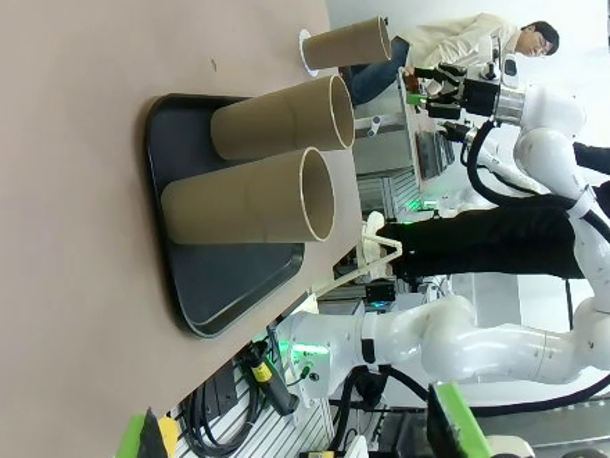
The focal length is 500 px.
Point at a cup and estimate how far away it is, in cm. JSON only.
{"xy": [302, 115], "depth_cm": 51.9}
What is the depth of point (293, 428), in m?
1.056
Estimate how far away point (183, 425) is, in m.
0.690
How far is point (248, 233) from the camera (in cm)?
44.2
